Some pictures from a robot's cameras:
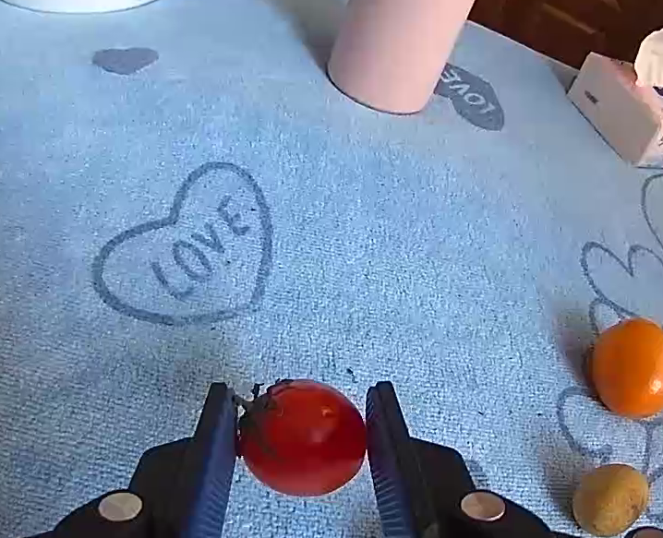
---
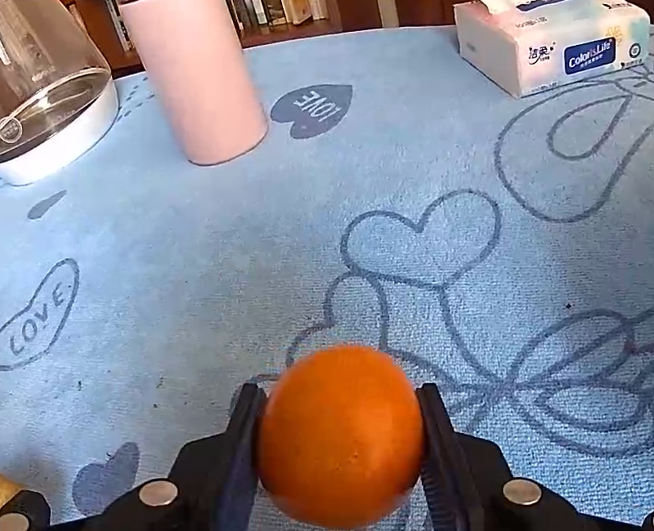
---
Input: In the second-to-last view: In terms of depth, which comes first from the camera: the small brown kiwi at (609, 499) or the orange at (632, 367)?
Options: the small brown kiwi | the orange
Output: the small brown kiwi
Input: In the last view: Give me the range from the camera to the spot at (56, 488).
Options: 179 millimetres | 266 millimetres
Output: 179 millimetres
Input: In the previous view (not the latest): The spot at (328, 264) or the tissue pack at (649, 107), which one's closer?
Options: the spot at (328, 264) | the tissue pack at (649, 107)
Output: the spot at (328, 264)
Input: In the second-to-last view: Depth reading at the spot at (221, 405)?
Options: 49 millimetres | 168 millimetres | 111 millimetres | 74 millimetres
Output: 111 millimetres
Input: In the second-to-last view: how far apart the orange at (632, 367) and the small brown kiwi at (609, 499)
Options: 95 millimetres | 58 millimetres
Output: 58 millimetres
